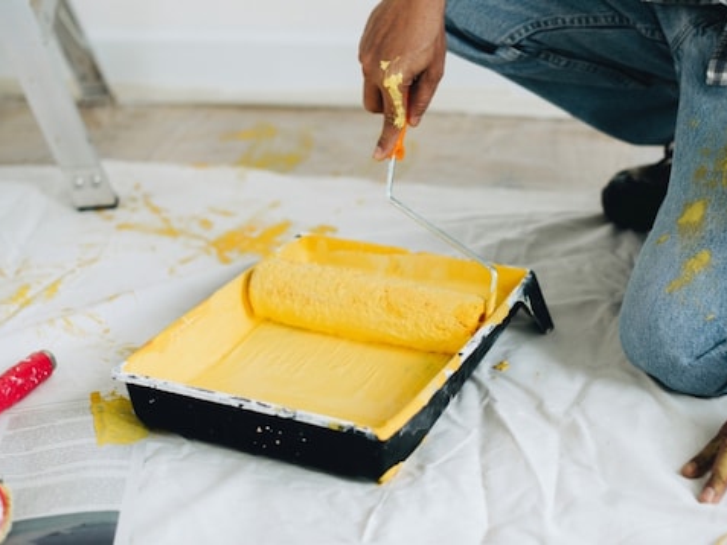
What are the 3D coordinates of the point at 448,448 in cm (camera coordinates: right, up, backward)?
(9, -18, -85)

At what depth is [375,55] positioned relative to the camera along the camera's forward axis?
91 cm

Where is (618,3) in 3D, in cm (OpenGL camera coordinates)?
(33, 35, -107)

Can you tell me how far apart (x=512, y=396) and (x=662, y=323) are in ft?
0.58

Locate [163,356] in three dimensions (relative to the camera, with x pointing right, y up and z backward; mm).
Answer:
(-212, -90, -900)

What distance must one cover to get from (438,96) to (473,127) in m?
0.13

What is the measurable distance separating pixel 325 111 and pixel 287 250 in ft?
2.79

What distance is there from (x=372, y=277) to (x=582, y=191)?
1.98 ft

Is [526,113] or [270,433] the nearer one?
[270,433]

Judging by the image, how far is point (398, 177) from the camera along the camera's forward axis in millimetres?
1517

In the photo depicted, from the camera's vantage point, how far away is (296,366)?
0.94 m

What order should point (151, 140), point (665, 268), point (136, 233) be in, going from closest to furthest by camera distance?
point (665, 268) < point (136, 233) < point (151, 140)

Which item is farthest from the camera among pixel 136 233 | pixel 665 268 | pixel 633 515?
pixel 136 233

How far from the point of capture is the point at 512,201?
1.38 metres

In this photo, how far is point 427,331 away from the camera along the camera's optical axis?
92cm

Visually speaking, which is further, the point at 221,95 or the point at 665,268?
the point at 221,95

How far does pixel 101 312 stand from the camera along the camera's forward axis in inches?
44.4

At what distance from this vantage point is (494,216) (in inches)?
51.8

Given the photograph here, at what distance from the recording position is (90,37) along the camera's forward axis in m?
1.92

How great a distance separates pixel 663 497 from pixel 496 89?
1206 millimetres

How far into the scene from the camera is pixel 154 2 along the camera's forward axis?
1861mm

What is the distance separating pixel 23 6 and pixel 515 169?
0.85 m
